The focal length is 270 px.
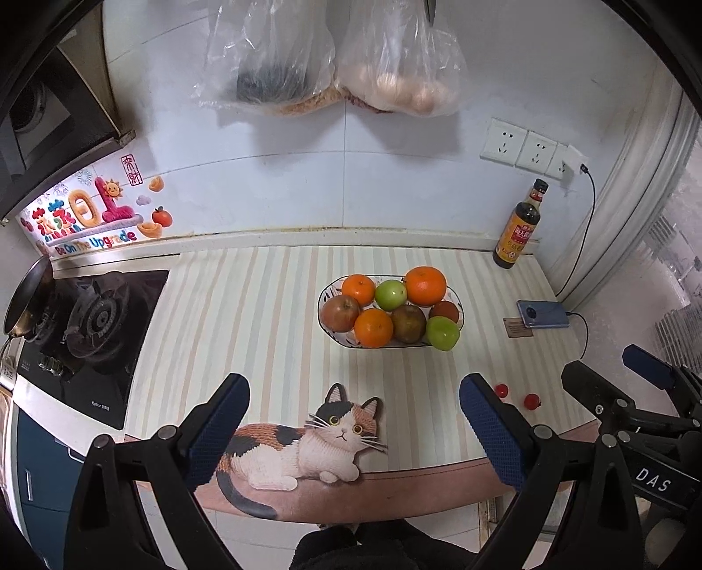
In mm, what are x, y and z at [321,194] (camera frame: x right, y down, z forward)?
(-65, -212, 522)

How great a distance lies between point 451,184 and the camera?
501 millimetres

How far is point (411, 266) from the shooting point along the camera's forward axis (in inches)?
23.52

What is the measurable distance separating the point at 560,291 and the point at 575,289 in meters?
0.084

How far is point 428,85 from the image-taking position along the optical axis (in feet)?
0.857

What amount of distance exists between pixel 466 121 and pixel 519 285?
0.411m

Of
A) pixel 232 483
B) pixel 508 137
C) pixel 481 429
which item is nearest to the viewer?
pixel 481 429

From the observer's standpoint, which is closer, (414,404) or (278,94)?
(278,94)

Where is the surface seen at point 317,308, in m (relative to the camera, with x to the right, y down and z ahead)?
(-0.070, 0.020, 0.525)

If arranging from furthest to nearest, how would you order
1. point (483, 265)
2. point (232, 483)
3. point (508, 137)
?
1. point (483, 265)
2. point (508, 137)
3. point (232, 483)

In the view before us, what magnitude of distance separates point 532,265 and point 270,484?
31.37 inches

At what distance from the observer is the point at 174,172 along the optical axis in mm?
429

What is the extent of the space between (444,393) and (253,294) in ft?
1.375

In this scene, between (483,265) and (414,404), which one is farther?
(483,265)

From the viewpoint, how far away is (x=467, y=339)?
1.621ft

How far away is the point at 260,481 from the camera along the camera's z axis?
1.081 ft

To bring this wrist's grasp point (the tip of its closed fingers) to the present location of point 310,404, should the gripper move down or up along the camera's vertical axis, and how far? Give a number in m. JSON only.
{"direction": "down", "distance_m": 0.140}

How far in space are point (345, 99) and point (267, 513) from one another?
0.671 m

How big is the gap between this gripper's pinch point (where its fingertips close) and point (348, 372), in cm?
33.3

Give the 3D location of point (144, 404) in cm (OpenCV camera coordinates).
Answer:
(-40.3, 20.5, 37.3)

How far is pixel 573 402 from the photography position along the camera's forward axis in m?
0.403

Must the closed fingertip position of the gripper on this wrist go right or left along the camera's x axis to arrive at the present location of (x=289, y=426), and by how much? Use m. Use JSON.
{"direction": "left", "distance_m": 0.102}

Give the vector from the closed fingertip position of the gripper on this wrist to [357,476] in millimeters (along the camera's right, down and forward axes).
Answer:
(7, 238, 216)

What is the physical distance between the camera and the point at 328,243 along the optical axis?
24.33 inches

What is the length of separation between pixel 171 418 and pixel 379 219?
0.593 m

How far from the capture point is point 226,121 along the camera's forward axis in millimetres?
363

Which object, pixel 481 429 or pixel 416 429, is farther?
pixel 416 429
